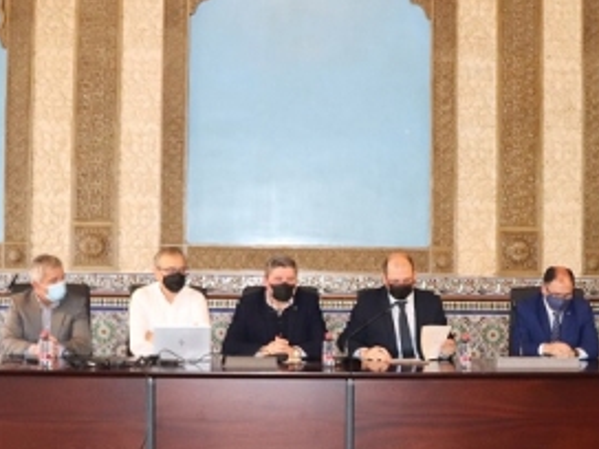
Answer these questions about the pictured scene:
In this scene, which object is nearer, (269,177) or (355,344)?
(355,344)

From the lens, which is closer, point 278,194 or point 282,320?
point 282,320

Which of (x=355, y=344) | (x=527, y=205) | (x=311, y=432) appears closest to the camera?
(x=311, y=432)

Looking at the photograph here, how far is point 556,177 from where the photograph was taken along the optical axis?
7061 mm

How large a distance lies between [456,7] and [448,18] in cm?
10

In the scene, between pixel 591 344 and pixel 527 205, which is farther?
pixel 527 205

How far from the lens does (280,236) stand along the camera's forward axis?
277 inches

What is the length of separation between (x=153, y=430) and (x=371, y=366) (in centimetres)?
100

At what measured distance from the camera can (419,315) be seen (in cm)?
588

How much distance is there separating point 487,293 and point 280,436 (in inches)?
108

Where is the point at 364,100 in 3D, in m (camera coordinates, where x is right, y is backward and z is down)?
(0.44, -7.13, -0.83)

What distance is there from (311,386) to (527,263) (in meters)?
2.89

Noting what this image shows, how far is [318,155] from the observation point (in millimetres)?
7081

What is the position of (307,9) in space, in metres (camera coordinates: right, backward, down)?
(0.06, -7.15, -1.43)

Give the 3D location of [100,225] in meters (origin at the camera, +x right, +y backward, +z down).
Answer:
(-1.29, -7.01, 0.01)

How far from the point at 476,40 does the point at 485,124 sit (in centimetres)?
57

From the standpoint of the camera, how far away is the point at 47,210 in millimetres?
7046

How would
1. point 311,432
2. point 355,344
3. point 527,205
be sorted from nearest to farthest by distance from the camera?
point 311,432, point 355,344, point 527,205

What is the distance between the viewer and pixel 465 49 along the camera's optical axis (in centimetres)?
712

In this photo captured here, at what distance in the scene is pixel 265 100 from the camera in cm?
710

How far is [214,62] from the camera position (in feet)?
23.4

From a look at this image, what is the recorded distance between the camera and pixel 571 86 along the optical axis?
7092 mm

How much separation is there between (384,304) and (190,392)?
1.57 metres
